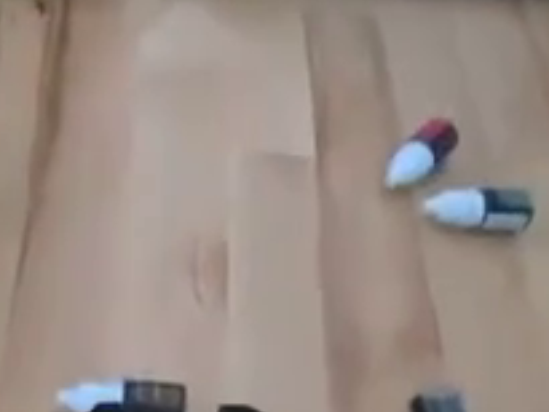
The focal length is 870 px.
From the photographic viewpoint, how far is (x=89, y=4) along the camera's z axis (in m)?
0.504

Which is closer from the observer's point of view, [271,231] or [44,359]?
[44,359]

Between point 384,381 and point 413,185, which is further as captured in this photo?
point 413,185

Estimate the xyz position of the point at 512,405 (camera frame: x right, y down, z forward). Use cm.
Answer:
(9.5, 8.3, 37.5)

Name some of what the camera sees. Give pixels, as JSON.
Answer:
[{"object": "small vial", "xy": [132, 399]}]

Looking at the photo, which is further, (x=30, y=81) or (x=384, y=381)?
(x=30, y=81)

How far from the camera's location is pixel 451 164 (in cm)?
46.9

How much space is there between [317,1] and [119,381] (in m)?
0.301

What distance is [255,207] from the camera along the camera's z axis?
42.1 centimetres

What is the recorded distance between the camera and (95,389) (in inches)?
12.63

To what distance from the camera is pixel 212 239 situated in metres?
0.402

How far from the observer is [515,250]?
0.436 metres

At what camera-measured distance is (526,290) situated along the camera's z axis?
0.421m

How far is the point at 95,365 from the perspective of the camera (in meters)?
0.343

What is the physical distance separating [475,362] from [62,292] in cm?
17.8

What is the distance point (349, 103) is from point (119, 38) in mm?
130

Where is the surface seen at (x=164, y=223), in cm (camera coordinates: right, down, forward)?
(-5.2, 0.8, 40.2)

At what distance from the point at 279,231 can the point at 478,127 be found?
0.140 metres
